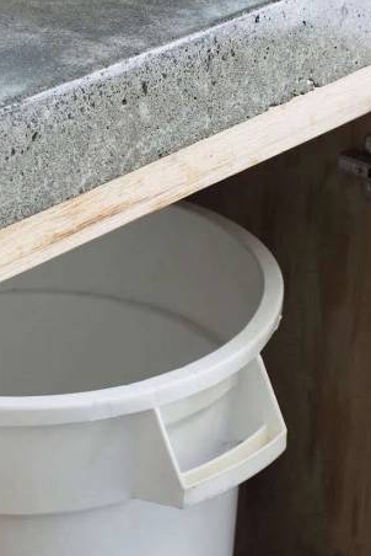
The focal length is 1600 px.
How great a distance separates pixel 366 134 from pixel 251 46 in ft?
1.10

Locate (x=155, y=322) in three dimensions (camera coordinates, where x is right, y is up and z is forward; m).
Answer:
(-0.03, -0.05, 1.62)

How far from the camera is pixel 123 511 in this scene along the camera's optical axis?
131 centimetres

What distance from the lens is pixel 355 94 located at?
1.35m

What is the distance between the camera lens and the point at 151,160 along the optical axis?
1124mm

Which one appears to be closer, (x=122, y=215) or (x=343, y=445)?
(x=122, y=215)

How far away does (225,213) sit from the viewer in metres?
1.66

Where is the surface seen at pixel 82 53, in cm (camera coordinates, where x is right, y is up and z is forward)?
(-7, 15, 108)

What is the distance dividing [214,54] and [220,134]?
95 mm

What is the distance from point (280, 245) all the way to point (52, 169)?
0.60 meters

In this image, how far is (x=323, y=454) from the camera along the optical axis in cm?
166

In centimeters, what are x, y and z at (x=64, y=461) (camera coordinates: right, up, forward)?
(-9, -14, 124)

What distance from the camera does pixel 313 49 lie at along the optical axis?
1236mm

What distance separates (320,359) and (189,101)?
0.54m

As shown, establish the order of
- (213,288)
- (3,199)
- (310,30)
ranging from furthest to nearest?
(213,288)
(310,30)
(3,199)

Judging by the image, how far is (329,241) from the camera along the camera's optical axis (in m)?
1.56

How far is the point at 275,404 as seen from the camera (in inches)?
50.9

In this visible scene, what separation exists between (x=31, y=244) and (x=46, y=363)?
0.60m

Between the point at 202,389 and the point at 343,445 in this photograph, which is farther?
the point at 343,445

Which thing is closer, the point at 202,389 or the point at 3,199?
the point at 3,199

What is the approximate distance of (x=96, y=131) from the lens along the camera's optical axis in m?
1.07

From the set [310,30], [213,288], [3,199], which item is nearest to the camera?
[3,199]

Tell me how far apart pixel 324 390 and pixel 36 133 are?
679 mm
